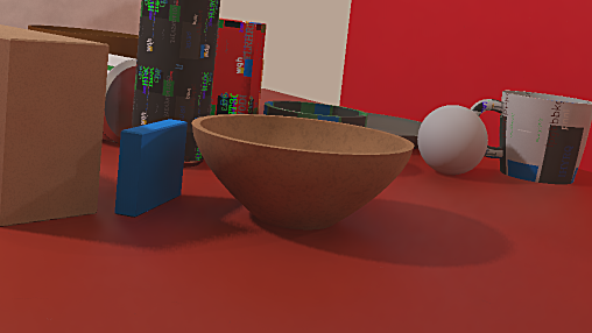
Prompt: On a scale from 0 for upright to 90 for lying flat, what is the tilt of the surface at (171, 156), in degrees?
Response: 0

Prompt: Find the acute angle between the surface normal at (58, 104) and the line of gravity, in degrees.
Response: 90

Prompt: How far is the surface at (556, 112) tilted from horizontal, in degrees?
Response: 88

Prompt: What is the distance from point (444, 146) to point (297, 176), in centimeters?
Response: 24

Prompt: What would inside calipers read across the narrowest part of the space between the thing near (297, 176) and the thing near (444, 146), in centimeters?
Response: 13

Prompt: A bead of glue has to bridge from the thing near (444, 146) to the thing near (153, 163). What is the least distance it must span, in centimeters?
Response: 22

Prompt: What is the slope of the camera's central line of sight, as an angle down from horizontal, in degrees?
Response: 11

